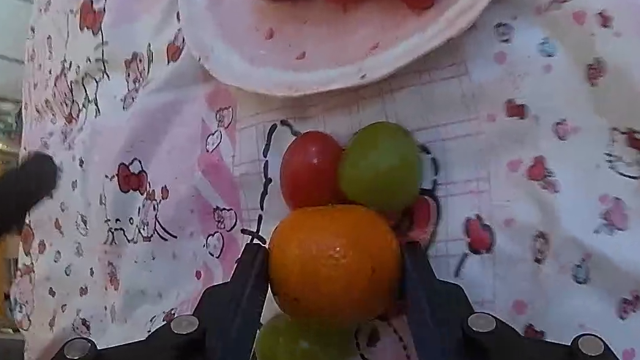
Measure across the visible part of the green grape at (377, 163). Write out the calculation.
True size ~ 3.0 cm
Edges: (343, 152), (421, 178)
Size in pixels = sqrt((421 - 343)**2 + (178 - 152)**2) = 82 px
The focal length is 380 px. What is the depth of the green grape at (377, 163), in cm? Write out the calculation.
Depth = focal length * true size / size in pixels = 380 * 3.0 / 82 = 13.9 cm
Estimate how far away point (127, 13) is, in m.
0.254
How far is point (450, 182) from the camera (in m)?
0.136
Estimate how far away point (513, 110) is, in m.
0.127
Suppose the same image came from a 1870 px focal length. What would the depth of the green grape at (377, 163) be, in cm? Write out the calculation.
Depth = focal length * true size / size in pixels = 1870 * 3.0 / 82 = 68.4 cm
